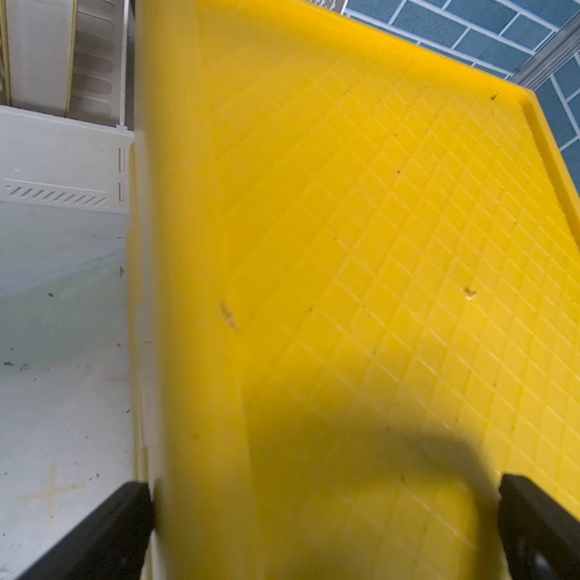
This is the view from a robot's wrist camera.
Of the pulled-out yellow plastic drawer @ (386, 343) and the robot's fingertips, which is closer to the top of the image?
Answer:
The pulled-out yellow plastic drawer @ (386, 343)
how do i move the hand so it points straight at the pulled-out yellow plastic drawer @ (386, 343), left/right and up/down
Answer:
Right: 1.7cm, up: 3.0cm
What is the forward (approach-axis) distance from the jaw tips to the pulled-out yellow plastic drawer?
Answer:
1.7cm
